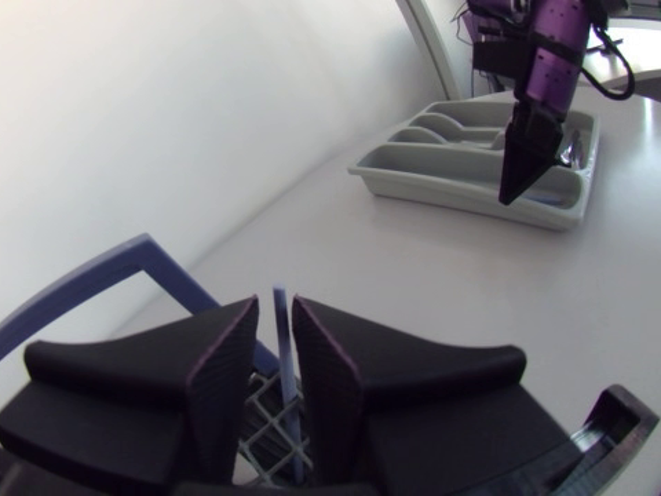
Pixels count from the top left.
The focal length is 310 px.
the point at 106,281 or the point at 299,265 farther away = point at 299,265
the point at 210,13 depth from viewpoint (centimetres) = 50.1
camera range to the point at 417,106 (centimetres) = 100.7
